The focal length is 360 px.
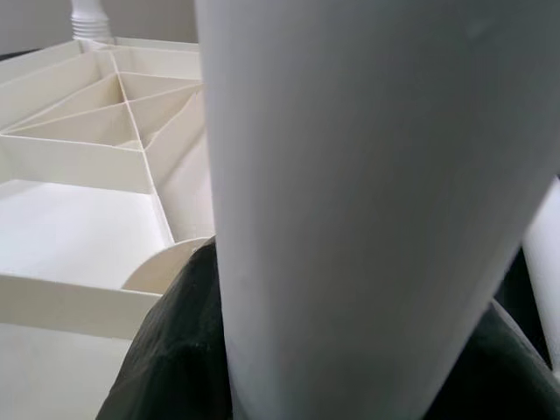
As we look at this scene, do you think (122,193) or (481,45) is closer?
(481,45)

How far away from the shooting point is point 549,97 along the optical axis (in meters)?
0.04

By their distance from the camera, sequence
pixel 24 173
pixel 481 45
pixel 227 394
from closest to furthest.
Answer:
pixel 481 45 < pixel 227 394 < pixel 24 173

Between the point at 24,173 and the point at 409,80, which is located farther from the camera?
the point at 24,173

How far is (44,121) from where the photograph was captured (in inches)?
11.33

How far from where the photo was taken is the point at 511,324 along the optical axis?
6.4 centimetres

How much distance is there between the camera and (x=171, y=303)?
0.06 meters

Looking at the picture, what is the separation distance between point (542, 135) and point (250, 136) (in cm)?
3.6

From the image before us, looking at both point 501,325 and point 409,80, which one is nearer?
point 409,80

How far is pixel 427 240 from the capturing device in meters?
0.05

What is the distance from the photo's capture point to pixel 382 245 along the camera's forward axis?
49 mm

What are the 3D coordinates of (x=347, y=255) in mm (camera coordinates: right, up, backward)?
(10, -7, -50)

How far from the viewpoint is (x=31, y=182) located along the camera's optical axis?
0.23 m

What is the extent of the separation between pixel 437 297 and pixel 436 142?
0.084 ft

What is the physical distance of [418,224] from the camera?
0.05m

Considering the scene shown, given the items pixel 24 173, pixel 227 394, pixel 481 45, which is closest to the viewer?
pixel 481 45

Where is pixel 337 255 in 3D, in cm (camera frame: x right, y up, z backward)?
(0.8, -0.7, -5.1)

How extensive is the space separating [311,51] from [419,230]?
27 mm

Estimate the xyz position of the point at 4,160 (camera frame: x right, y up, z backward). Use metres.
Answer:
(-0.181, 0.030, -0.231)

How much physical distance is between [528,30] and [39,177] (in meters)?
0.27

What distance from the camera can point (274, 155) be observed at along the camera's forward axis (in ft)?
0.15

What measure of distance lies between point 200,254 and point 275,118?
0.04 meters
